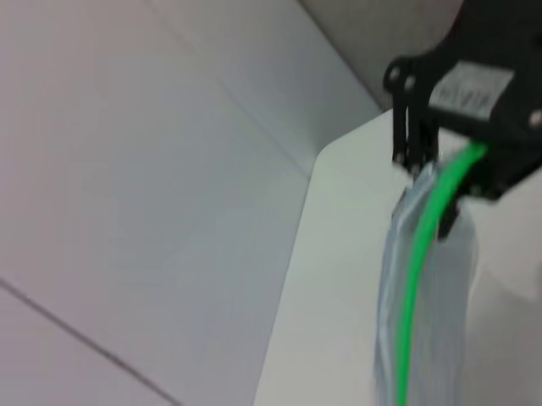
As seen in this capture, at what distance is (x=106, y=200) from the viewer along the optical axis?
0.453 metres

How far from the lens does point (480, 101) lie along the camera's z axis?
0.180 metres

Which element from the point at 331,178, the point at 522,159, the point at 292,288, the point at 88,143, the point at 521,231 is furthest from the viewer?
the point at 331,178

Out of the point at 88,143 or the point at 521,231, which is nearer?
the point at 521,231

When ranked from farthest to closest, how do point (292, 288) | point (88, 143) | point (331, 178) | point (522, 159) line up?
point (331, 178), point (292, 288), point (88, 143), point (522, 159)

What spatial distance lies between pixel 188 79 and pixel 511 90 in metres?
0.476

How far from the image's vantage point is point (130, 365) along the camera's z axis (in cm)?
41.3

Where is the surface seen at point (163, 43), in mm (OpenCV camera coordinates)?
(-116, -186, 595)

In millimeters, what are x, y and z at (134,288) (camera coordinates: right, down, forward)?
(-112, 71, 442)

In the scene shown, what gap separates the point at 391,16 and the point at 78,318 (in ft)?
2.529

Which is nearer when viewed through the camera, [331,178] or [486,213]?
[486,213]

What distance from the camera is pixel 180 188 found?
1.734ft

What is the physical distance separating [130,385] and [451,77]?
33.5 cm

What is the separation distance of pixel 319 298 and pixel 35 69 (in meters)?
0.336

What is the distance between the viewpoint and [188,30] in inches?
25.29

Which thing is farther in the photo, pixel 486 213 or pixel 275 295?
pixel 275 295

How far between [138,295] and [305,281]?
191mm

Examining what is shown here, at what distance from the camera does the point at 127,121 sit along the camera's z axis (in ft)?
1.661

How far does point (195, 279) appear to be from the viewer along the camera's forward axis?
19.62 inches

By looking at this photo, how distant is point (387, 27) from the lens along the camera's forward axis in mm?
939

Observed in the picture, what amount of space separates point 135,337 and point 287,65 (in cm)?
52.7

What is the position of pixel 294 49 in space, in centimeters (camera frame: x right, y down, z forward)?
(4.8, -25.7, 85.3)

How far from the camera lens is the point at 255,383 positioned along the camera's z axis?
1.669ft
